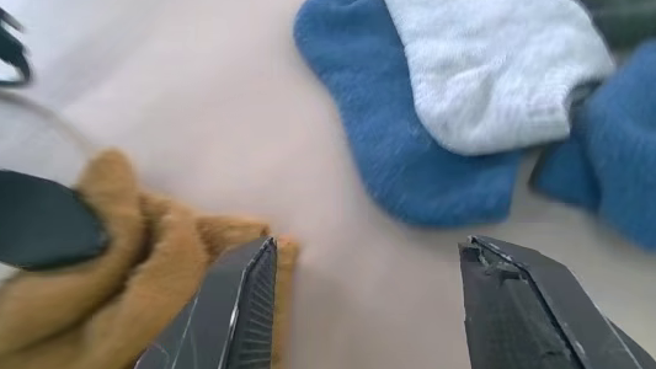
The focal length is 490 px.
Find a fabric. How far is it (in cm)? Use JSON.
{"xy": [499, 46], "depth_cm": 20.0}
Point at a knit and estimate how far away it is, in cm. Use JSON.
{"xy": [51, 347], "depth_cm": 13.9}
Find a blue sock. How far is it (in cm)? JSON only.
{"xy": [428, 185], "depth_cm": 17.3}
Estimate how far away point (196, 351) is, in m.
0.066
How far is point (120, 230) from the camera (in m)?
0.152
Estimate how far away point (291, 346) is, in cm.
15.1
